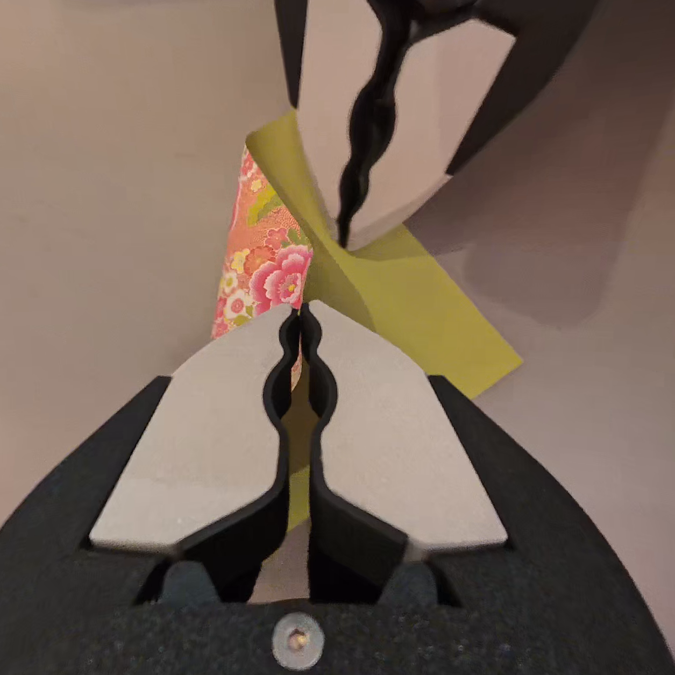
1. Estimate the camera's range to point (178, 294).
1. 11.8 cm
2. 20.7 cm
2.
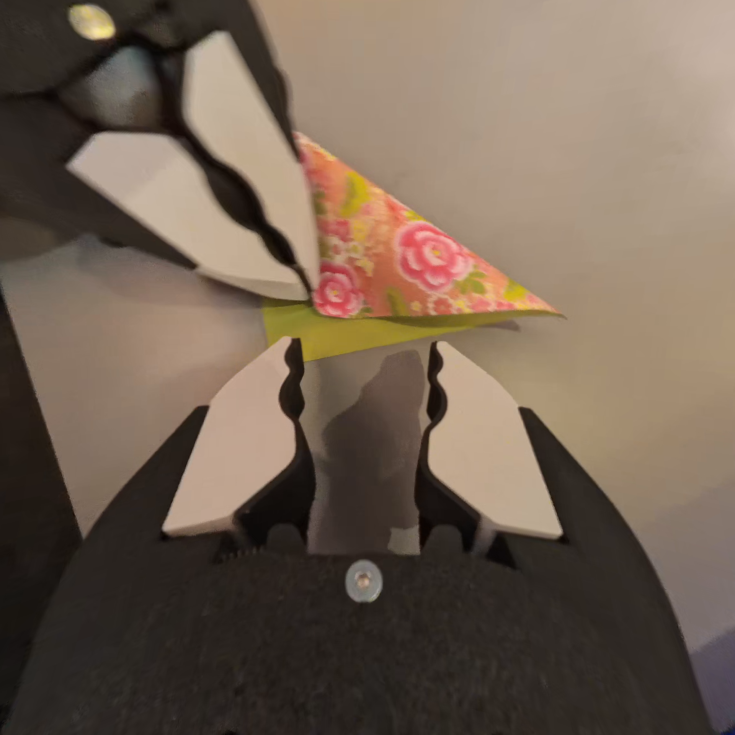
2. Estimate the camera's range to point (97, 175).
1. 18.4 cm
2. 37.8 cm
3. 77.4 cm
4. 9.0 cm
4.
